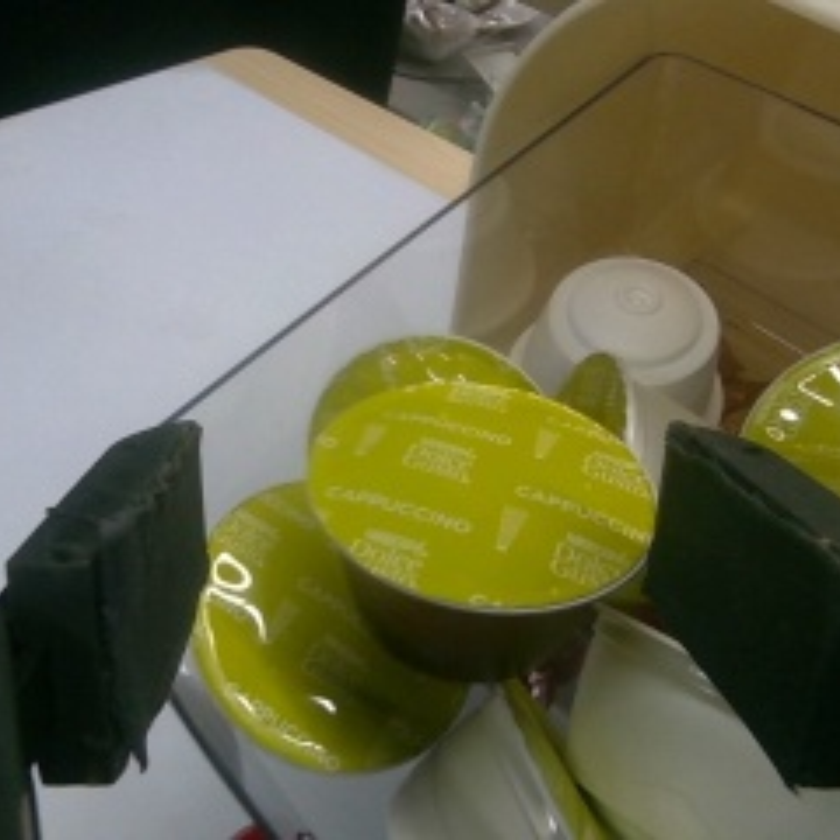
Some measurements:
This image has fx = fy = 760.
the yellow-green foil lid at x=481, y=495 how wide Roughly 4.5 centimetres
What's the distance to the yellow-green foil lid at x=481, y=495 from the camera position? Roughly 11.4 centimetres
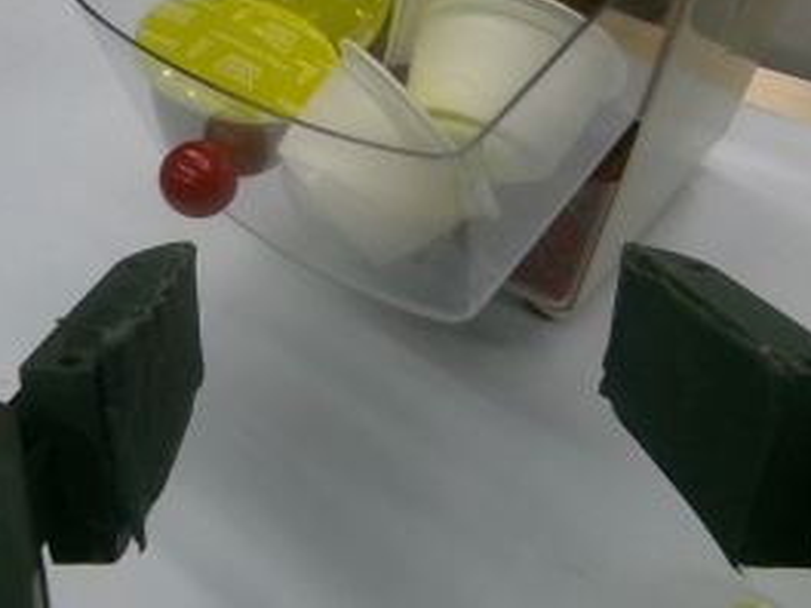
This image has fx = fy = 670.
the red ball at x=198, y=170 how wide Roughly 1.7 centimetres
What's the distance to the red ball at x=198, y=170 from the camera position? Roughly 14.5 centimetres
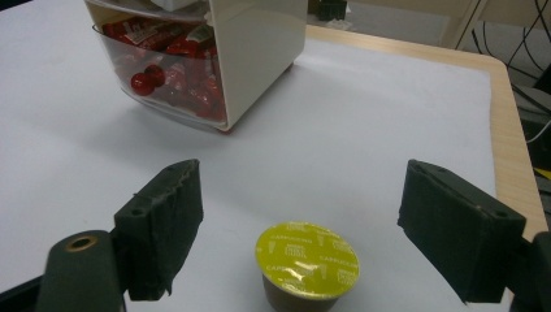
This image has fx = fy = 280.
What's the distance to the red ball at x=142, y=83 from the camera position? Roughly 20.9 centimetres
